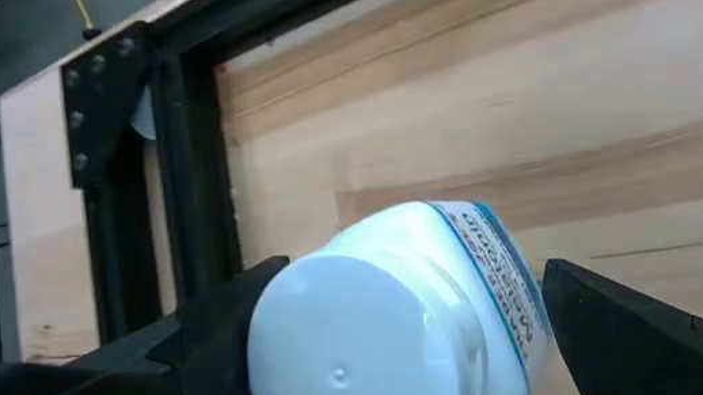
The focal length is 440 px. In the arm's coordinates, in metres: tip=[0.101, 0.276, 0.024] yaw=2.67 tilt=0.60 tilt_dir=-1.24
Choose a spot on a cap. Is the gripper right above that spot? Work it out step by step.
Cap: pixel (342, 349)
Where the gripper would land: (427, 279)
Error right in the picture ≈ 0.005 m (measured parallel to the ground, though from here the point appears left of the landing spot)
Error up in the picture ≈ -0.005 m
Picture right, in the arm's axes = (cos(yaw), sin(yaw)) = (cos(2.67), sin(2.67)) = (-0.891, 0.454)
Picture up, in the arm's axes = (-sin(yaw), cos(yaw)) = (-0.454, -0.891)
Move = error right × picture right + error up × picture up = 0.005 × (-0.891, 0.454) + (-0.005) × (-0.454, -0.891) = (-0.002, 0.007) m
Target = tip + move = (0.101, 0.276) + (-0.002, 0.007) = (0.099, 0.283) m
Length of the move = √((-0.002)² + 0.007²) = 0.007 m
Lined up (within 0.02 m)? 0.007 < 0.02, so yes
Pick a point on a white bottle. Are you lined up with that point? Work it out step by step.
White bottle: pixel (398, 329)
Where the gripper would land: (427, 279)
Error right in the picture ≈ 0.013 m (measured parallel to the ground, though from here the point appears left of the landing spot)
Error up in the picture ≈ -0.001 m
Picture right, in the arm's axes = (cos(yaw), sin(yaw)) = (cos(2.67), sin(2.67)) = (-0.891, 0.454)
Picture up, in the arm's axes = (-sin(yaw), cos(yaw)) = (-0.454, -0.891)
Move = error right × picture right + error up × picture up = 0.013 × (-0.891, 0.454) + (-0.001) × (-0.454, -0.891) = (-0.011, 0.007) m
Target = tip + move = (0.101, 0.276) + (-0.011, 0.007) = (0.090, 0.283) m
Length of the move = √((-0.011)² + 0.007²) = 0.013 m
Lined up (within 0.02 m)? 0.013 < 0.02, so yes
